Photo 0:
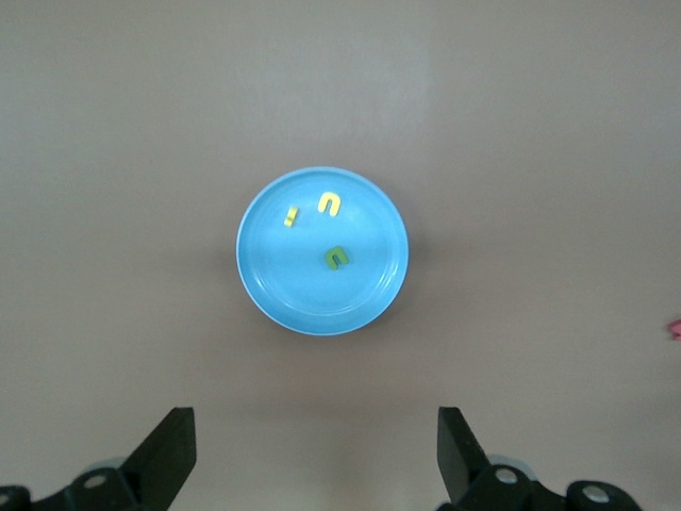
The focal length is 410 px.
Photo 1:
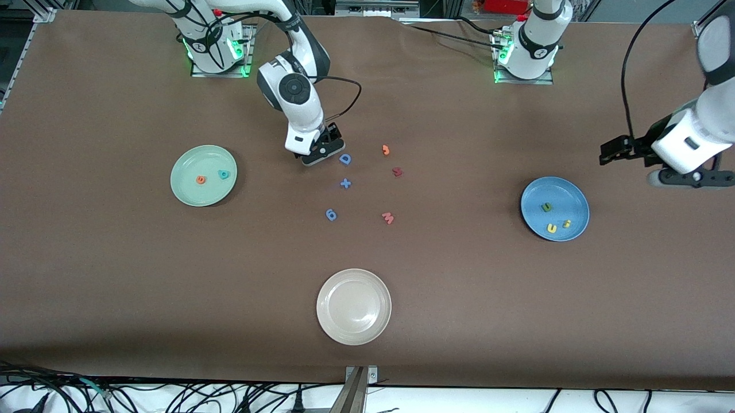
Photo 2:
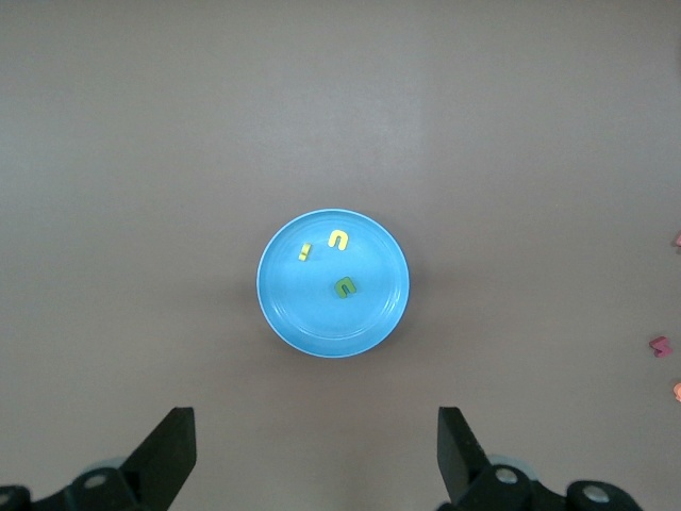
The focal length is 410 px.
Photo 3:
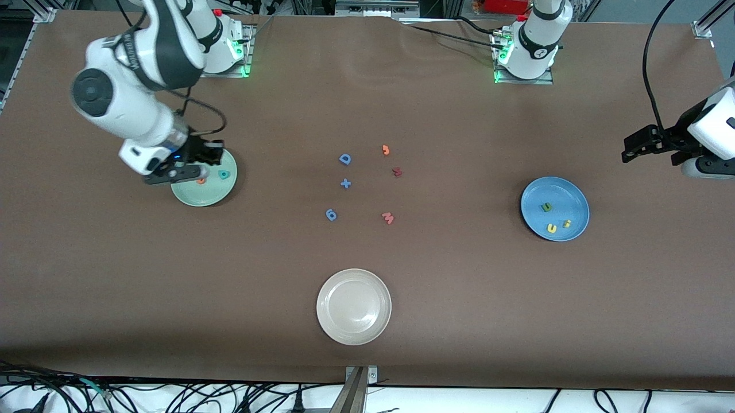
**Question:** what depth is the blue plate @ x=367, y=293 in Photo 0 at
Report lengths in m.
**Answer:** 0.501 m

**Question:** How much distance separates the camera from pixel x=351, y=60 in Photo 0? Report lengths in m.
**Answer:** 0.449 m

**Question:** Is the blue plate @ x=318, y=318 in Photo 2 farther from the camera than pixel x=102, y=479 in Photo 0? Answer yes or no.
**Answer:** yes

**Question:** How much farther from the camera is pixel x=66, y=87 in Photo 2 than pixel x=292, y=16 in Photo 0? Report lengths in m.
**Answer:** 0.081 m

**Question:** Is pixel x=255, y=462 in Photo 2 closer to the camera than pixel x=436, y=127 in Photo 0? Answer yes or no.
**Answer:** no

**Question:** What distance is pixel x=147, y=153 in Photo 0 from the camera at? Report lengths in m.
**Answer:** 0.470 m

